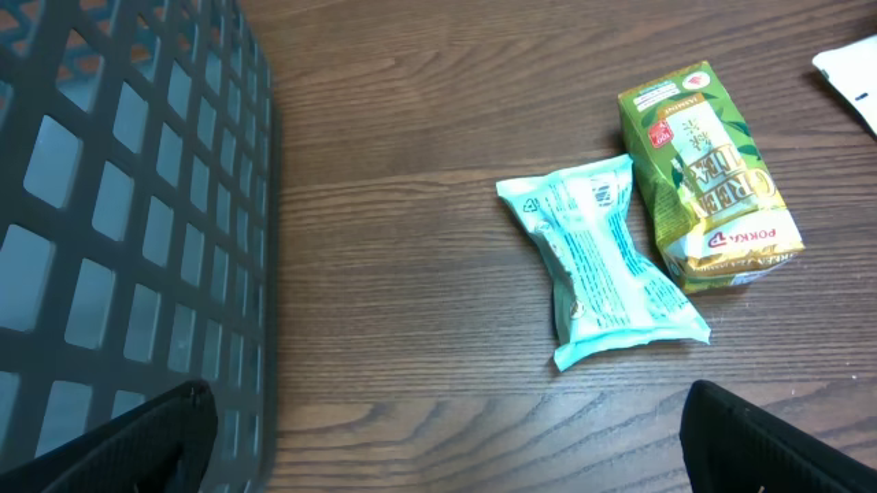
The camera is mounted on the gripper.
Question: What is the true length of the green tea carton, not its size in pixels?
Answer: Approx. 5.3 inches

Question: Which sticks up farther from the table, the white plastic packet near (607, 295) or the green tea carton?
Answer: The green tea carton

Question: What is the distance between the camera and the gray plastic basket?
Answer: Approx. 6.6 inches

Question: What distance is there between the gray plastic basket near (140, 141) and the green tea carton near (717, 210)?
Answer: Approx. 10.6 inches

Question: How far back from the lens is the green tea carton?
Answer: Approx. 9.2 inches

